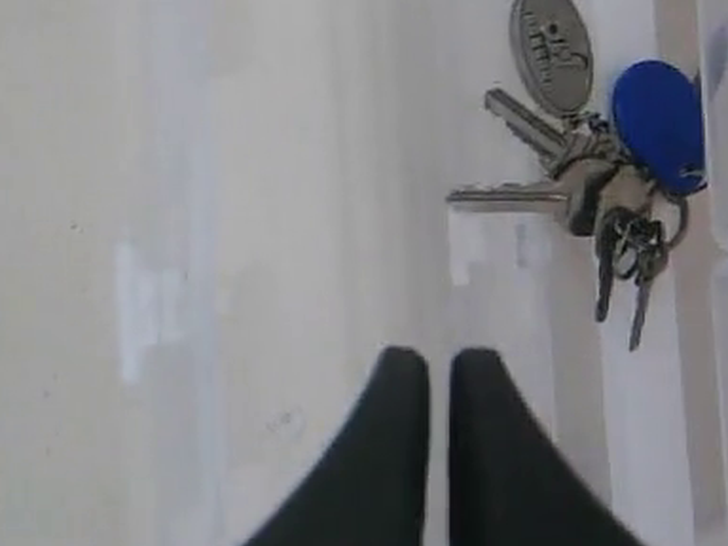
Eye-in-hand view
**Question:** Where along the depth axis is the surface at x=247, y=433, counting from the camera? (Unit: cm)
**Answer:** Somewhere near 30.4 cm.

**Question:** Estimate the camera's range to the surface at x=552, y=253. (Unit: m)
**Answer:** The surface at x=552, y=253 sits about 0.346 m away.

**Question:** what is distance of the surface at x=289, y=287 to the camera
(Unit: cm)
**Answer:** I'd say 30.6 cm.

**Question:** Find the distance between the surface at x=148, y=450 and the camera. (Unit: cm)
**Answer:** It's 29.2 cm away.

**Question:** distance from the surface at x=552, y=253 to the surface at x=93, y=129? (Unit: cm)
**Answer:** Somewhere around 16.7 cm.

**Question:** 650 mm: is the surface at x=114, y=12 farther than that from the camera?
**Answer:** no

